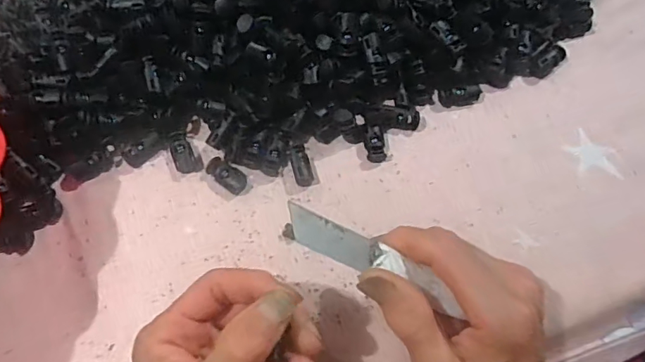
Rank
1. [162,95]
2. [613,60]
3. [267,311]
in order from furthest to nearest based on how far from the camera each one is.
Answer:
[613,60]
[162,95]
[267,311]

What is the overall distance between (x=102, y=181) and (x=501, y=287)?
247 millimetres

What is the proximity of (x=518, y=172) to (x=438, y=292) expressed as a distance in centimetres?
12.1

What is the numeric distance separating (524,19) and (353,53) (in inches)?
5.00

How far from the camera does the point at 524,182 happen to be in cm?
33.1

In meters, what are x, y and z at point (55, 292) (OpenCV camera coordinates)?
(-0.161, 0.067, 0.293)

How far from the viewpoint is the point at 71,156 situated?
0.314m

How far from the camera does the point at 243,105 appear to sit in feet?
1.036

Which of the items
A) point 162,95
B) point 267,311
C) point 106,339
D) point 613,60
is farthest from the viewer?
point 613,60

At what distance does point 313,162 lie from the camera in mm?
329

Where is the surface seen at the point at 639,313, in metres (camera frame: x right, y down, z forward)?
(0.195, 0.081, 0.318)

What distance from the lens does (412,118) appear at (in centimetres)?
33.7

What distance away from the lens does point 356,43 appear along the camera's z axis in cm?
31.7

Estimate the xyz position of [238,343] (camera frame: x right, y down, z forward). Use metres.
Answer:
(-0.036, 0.069, 0.211)

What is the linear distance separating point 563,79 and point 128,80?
30.1 centimetres

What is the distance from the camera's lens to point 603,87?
1.189 ft

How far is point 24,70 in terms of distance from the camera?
0.312m

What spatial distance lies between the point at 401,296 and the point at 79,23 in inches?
10.26

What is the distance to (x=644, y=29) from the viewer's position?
1.243ft

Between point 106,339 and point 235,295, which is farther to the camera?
point 106,339

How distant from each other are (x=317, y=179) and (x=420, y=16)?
0.421ft

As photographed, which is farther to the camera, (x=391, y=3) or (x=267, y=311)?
(x=391, y=3)
